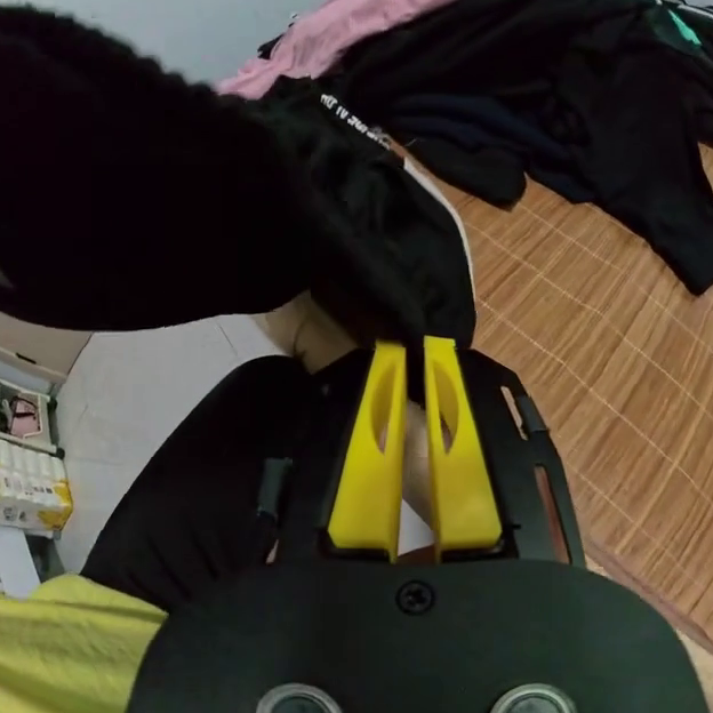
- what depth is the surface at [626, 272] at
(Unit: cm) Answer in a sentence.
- From where the picture was taken, the surface at [626, 272] is about 29.2 cm away.
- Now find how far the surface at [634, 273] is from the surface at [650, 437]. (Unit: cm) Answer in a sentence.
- The surface at [650, 437] and the surface at [634, 273] sit about 20.8 cm from each other.
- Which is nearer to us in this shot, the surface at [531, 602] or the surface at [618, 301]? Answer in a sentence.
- Of the surface at [531, 602] and the surface at [618, 301], the one in front from the camera's view is the surface at [531, 602].
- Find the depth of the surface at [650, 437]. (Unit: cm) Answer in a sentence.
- The photo places the surface at [650, 437] at a depth of 22.6 cm.
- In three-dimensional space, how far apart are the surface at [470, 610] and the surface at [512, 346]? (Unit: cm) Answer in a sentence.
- The distance separating the surface at [470, 610] and the surface at [512, 346] is roughly 31.7 cm.
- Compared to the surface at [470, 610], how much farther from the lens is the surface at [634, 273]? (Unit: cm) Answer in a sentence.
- The extra depth of the surface at [634, 273] over the surface at [470, 610] is 24.7 cm.
